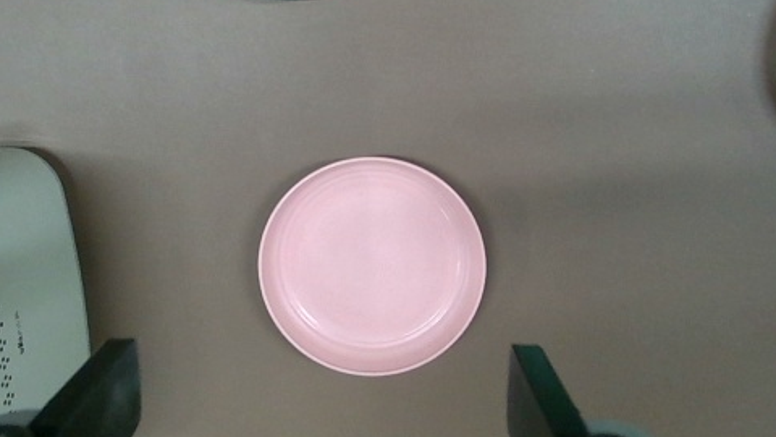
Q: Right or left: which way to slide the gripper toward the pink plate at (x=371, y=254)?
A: The pink plate? right.
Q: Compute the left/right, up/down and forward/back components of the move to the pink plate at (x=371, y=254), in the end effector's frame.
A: It's 1.6cm right, 7.5cm down and 39.8cm forward.
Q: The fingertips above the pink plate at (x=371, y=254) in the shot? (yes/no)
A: No.
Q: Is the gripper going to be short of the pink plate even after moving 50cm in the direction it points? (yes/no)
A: No
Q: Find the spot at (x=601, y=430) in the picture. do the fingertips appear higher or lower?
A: The fingertips are higher in the picture.
